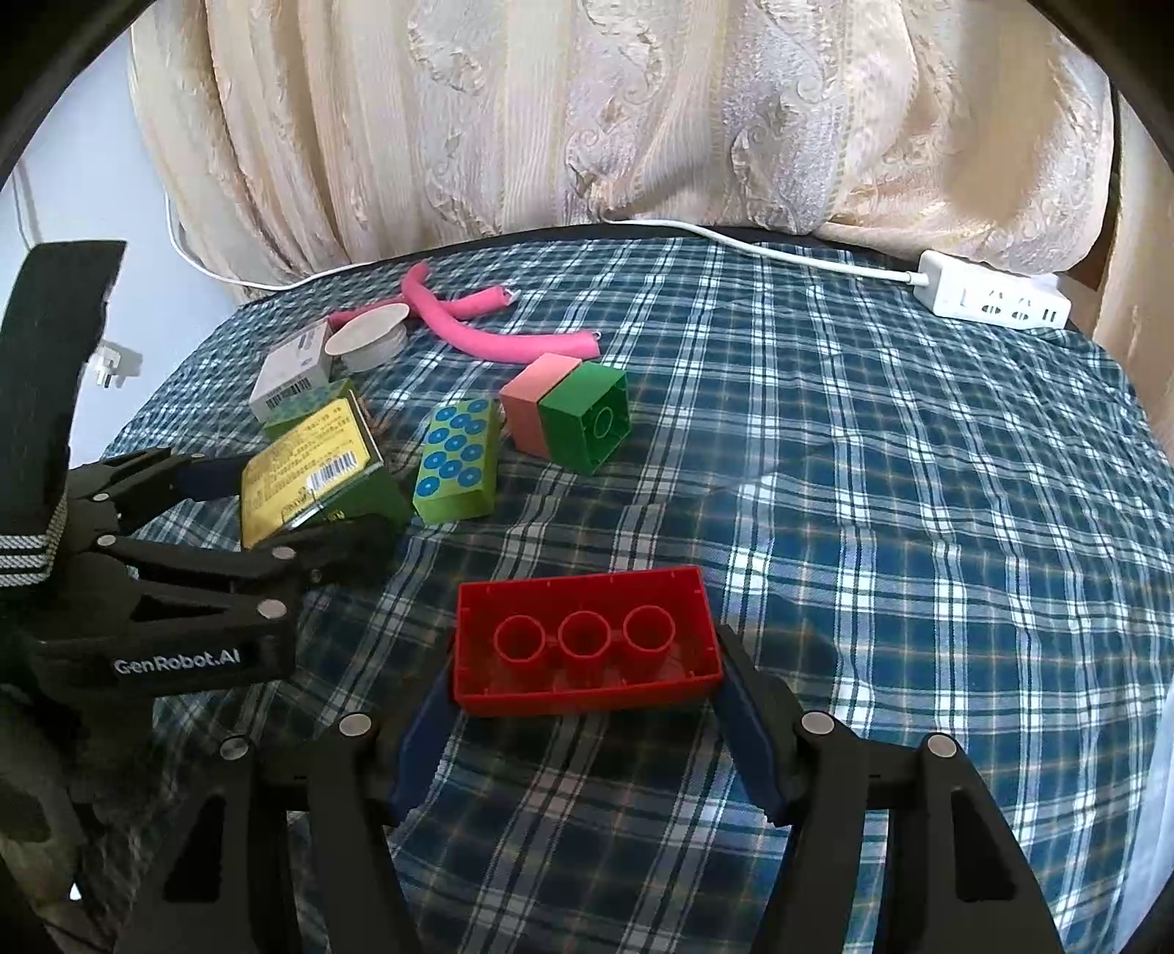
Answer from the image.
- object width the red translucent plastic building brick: 34mm
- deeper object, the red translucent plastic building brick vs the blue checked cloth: The blue checked cloth
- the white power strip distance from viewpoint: 223mm
